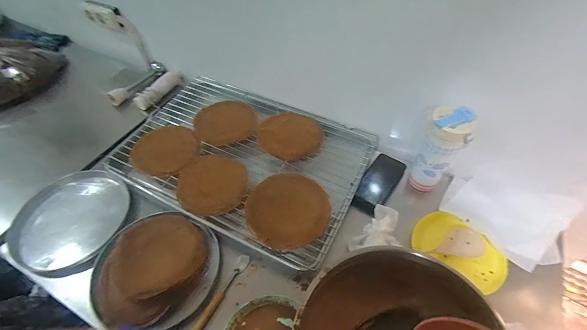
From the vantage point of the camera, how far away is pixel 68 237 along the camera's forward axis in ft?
2.199

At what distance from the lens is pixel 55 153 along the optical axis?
1.043 metres

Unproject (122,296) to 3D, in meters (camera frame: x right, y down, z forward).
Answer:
(-0.317, 0.244, 0.560)

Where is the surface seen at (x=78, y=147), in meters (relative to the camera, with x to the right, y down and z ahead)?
(-0.771, -0.063, 1.080)

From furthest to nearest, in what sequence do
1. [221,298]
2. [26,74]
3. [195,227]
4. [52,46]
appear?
[52,46] → [26,74] → [195,227] → [221,298]

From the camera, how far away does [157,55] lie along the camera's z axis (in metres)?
1.007

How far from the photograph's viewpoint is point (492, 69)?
3.202 ft

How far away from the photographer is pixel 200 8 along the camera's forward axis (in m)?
1.035

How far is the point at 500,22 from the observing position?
36.02 inches

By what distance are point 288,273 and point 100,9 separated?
95.8 centimetres

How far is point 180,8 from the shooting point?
99.5cm

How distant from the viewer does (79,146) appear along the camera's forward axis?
3.547 ft

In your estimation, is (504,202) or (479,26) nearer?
(504,202)

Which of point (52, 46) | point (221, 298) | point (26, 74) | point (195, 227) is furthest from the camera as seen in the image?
point (52, 46)

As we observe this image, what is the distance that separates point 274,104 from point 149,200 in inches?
17.51

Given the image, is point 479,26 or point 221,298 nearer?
point 221,298

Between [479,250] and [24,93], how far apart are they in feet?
4.344

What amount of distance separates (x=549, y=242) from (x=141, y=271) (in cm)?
83.5

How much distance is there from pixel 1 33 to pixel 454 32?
136.7 cm

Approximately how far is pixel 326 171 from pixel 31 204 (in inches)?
28.56

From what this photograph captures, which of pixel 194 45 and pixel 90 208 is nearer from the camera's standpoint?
pixel 90 208

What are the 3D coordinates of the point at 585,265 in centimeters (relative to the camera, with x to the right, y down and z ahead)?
(131.5, 45.2, 136.1)

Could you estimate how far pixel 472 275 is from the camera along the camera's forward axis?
60.5 centimetres
